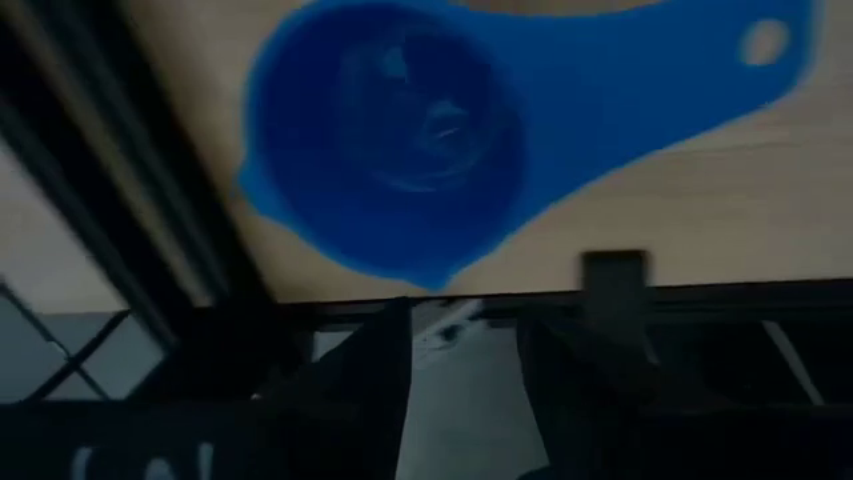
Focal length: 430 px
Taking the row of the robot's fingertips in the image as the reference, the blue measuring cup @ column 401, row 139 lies above it.
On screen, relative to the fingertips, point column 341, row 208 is higher.
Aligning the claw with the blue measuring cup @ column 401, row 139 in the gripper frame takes 21 mm to the left and 37 mm up.
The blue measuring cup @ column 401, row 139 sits 80 mm from the gripper's fingertips.
